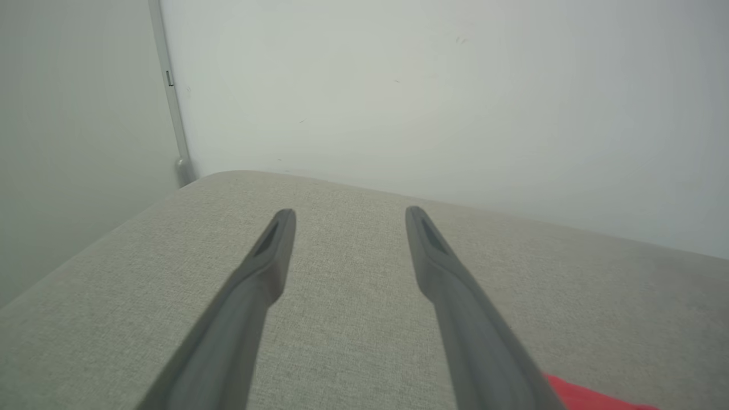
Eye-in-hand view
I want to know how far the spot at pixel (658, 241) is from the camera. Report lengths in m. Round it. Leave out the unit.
0.61
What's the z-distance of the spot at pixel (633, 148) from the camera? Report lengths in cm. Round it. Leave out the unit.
54
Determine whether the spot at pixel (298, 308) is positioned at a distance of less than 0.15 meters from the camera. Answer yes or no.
no
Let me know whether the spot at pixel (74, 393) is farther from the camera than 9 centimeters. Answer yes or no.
yes
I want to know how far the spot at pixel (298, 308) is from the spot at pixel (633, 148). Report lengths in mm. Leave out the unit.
703
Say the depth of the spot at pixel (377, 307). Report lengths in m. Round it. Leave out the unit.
0.26
